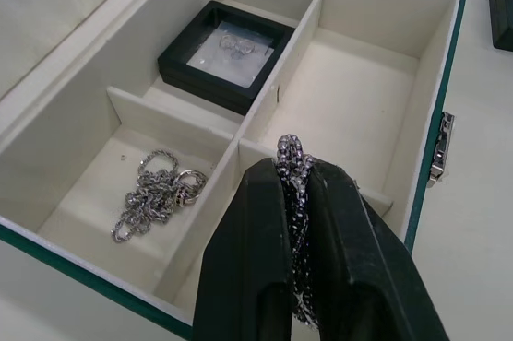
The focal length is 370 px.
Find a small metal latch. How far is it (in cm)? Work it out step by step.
Pixel: (440, 152)
Edge pixels: (434, 182), (448, 114)
Size in the image = √((448 − 434)² + (182 − 114)²) = 69 px
Actual size ≈ 3.2 cm
Depth = focal length × actual size ÷ size in the image = 370 × 3.2 ÷ 69 = 17.2 cm
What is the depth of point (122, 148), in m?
0.21
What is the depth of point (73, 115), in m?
0.18
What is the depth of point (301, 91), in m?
0.24
